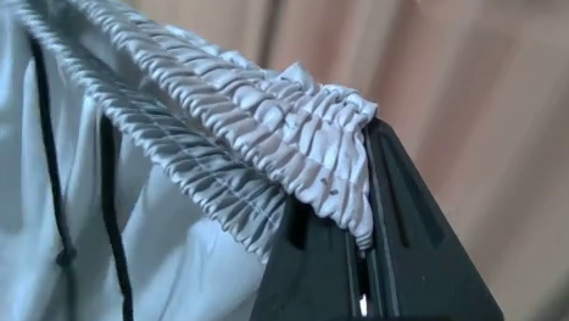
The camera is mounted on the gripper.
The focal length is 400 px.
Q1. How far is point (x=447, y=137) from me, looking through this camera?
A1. 80.3 cm

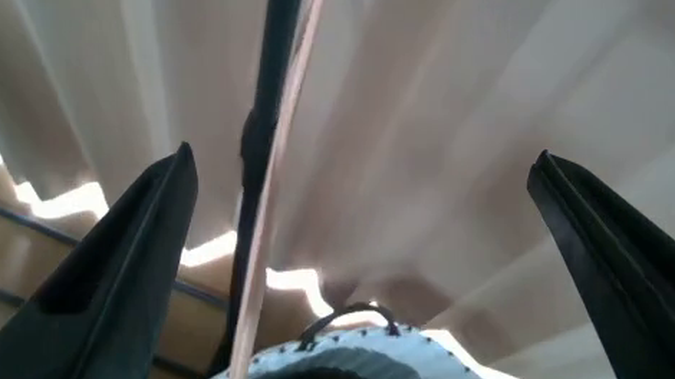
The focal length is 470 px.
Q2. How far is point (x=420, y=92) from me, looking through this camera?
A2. 52.3 cm

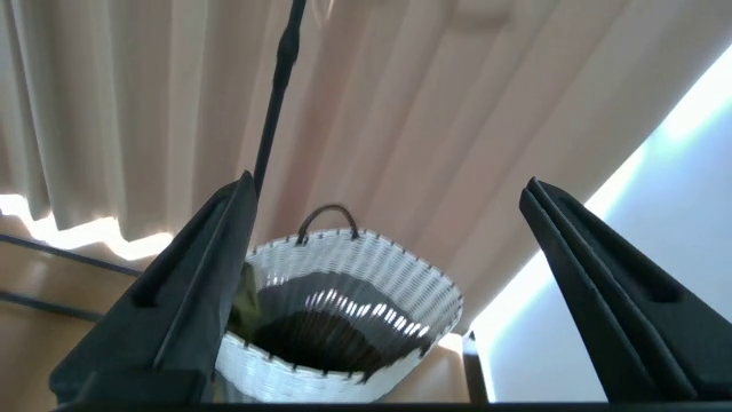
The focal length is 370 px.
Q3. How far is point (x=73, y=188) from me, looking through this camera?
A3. 102.3 cm

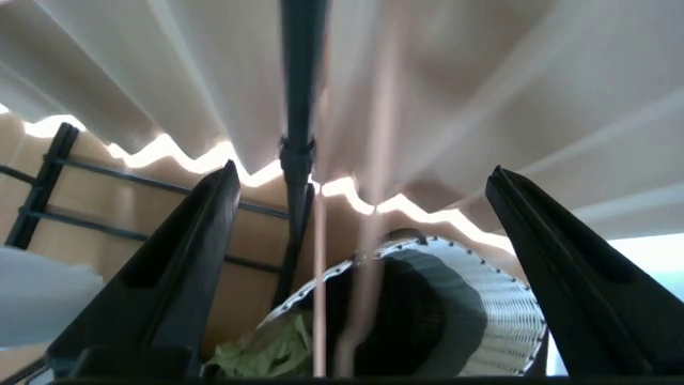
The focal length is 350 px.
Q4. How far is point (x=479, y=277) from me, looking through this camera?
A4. 76.1 cm

